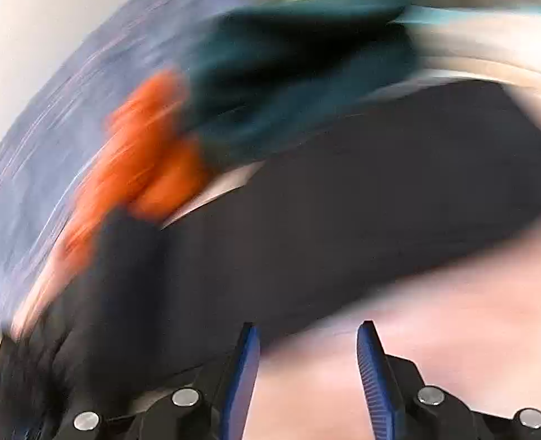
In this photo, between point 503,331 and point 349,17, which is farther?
point 349,17

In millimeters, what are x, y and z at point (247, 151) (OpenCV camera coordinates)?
(-20, -57, 282)

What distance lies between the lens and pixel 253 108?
274 mm

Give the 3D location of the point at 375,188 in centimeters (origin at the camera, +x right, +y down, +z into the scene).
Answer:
(5.2, -1.6, 16.7)

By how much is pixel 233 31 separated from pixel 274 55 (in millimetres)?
39

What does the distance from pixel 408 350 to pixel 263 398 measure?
7.6 cm

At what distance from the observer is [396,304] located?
141 millimetres

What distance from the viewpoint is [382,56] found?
0.822 ft

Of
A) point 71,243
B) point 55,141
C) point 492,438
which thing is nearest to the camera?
point 492,438

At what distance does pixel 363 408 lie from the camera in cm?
12.3

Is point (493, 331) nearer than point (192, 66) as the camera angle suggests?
Yes

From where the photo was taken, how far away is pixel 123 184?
13.46 inches

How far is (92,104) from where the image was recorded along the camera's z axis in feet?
3.163

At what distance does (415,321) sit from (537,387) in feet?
0.198

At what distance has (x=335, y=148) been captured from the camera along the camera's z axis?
0.659 ft

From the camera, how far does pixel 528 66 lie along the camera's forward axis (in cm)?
18.2

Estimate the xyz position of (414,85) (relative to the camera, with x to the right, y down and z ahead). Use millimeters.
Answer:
(110, -108, 239)

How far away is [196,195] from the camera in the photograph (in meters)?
0.340

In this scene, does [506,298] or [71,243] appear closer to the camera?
[506,298]

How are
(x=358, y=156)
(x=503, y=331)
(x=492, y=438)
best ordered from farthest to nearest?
(x=358, y=156) > (x=503, y=331) > (x=492, y=438)

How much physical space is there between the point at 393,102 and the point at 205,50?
0.473 feet

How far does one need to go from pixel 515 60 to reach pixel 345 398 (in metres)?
0.261

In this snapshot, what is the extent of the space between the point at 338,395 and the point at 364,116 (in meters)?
0.161
